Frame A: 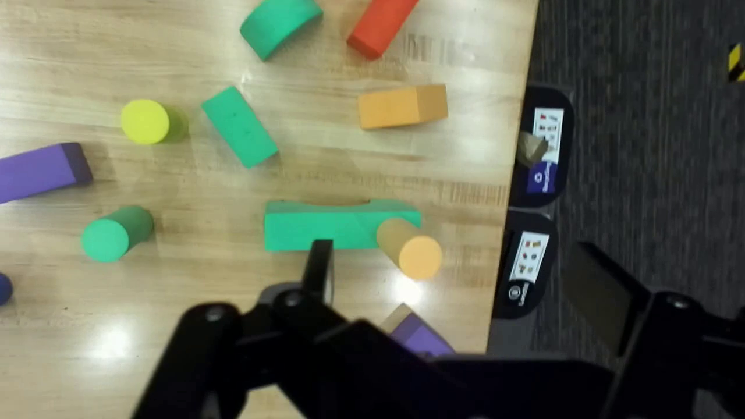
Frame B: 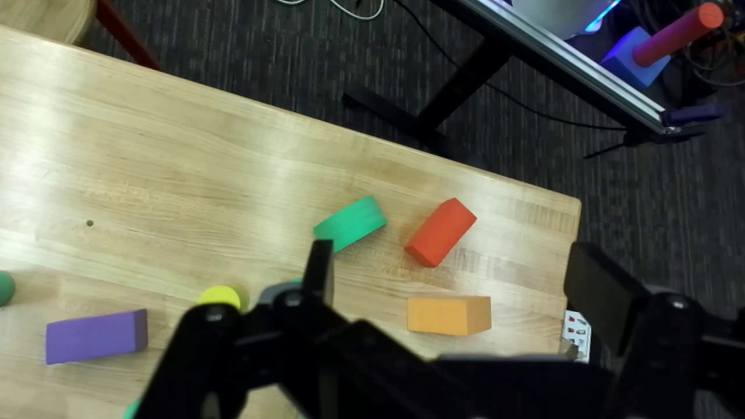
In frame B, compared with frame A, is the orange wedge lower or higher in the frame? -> Lower
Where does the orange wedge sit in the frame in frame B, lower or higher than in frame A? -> Lower
